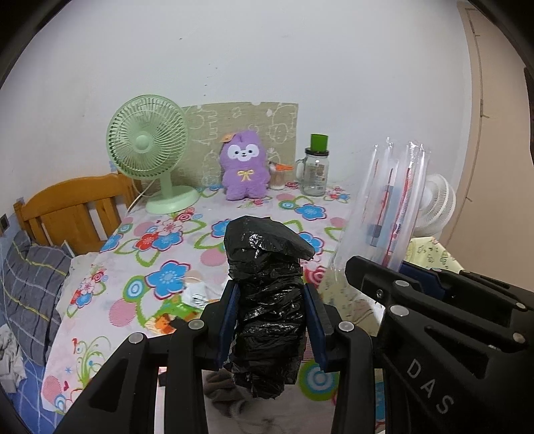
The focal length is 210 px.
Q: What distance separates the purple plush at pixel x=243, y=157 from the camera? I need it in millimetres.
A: I'd estimate 554 millimetres.
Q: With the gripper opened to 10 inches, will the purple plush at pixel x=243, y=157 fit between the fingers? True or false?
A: true
